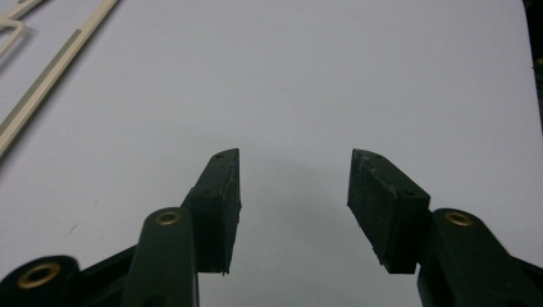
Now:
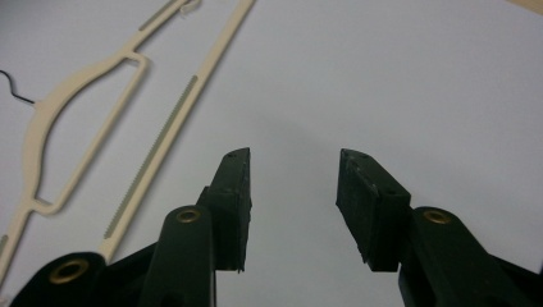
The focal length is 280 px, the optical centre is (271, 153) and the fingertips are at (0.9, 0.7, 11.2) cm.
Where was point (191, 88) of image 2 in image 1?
[74, 39]
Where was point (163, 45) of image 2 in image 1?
[48, 17]
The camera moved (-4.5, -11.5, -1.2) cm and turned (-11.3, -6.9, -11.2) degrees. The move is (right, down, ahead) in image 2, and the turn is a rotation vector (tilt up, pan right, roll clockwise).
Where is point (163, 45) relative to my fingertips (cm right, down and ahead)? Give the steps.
In image 1: (48, 17)
Lens distortion: small
Without the rotation = (48, 17) rotated by (11.3, 6.9, 11.2) degrees = (109, -86)
Disparity in y = -86 - 45 = -131 px
Pixels from centre = -86 - 153 = -239 px
Depth = (focal length * move down - pixels from centre * move ahead) / disparity = (280 * (-11.5) - (-239) * (-1.2)) / (-131) = (-3220 - 286.8) / (-131) = -3506.8 / (-131) = 26.8 cm
Right of the camera = (x - centre x) * depth / focal length = (163 - 271) * 26.8 / 280 = -10.3 cm
Down from the camera = (y - centre y) * depth / focal length = (45 - 153) * 26.8 / 280 = -10.3 cm
Offset = (right, down, depth) - fingertips = (-10.3, -10.3, 26.8) - (0.9, 0.7, 11.2) = (-11.2, -11.0, 15.6) cm
Is that point where the fingertips would close? no
